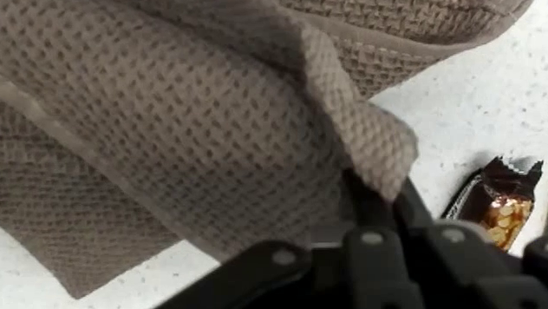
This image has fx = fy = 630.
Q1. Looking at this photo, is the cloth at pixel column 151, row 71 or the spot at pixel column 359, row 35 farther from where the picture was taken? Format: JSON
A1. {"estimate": "spot at pixel column 359, row 35"}

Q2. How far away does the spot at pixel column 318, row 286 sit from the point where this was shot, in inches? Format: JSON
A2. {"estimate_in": 4.7}

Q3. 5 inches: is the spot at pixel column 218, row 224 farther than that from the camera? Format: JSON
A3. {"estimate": true}

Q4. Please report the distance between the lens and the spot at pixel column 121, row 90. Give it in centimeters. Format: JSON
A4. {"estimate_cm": 18.6}

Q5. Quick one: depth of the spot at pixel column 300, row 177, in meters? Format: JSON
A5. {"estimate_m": 0.186}

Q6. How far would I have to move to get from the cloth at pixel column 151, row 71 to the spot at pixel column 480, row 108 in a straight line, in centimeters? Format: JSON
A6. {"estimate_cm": 16.5}

